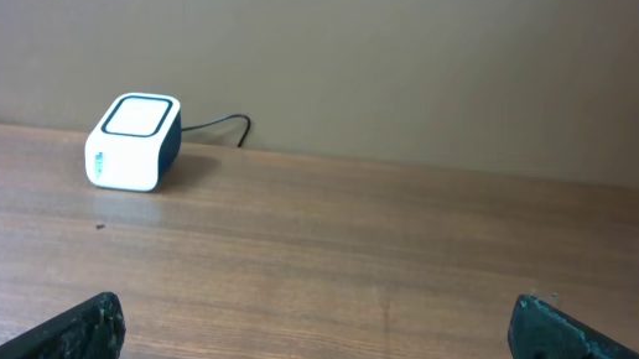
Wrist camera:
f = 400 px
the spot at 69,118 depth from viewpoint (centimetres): 63.1
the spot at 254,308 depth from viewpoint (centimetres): 34.1
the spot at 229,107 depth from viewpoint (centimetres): 61.2
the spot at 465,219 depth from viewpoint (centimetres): 50.6
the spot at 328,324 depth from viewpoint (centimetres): 33.2
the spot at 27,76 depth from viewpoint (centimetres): 60.4
